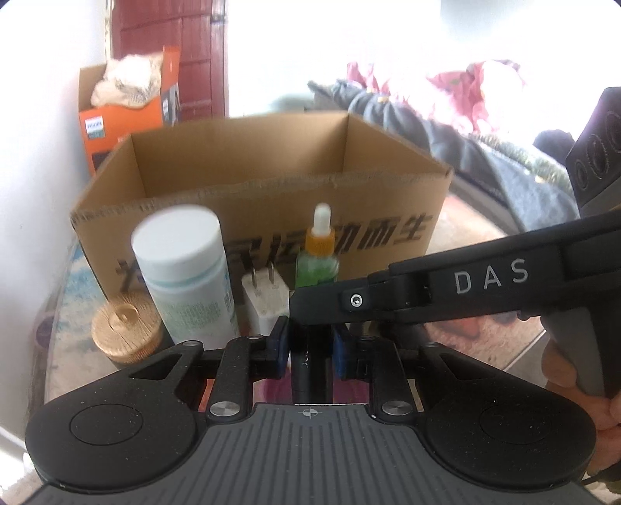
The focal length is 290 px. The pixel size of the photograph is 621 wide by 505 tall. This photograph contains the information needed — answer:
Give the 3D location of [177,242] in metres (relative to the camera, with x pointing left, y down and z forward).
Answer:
(0.066, -0.007, 0.133)

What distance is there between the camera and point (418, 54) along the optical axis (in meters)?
1.845

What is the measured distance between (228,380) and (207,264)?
0.270 ft

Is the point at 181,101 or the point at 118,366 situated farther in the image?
the point at 181,101

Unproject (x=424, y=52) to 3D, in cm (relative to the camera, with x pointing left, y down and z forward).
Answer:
(-93.1, -168.1, 184.1)

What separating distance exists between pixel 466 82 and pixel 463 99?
34.8cm

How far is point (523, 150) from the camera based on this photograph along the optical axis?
43.8 cm

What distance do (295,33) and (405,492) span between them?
215.6cm

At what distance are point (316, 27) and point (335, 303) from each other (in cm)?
213.6

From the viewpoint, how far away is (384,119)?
714 mm

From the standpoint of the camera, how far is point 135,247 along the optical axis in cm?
12.7

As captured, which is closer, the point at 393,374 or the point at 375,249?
the point at 393,374

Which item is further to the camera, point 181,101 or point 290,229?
point 181,101

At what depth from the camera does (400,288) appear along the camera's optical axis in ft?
0.290

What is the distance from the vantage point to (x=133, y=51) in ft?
4.106

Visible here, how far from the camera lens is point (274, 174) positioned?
39.2 centimetres

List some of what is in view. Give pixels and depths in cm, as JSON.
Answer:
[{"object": "white plug", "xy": [265, 302], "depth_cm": 18.3}, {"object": "white bottle", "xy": [187, 272], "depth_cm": 13.5}, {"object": "green dropper bottle", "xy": [318, 257], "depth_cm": 19.7}, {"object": "open cardboard box", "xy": [251, 186], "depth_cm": 17.3}, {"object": "gold-lidded jar", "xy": [126, 329], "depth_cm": 15.7}, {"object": "orange box", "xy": [124, 116], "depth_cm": 93.6}]

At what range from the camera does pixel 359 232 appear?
230 mm
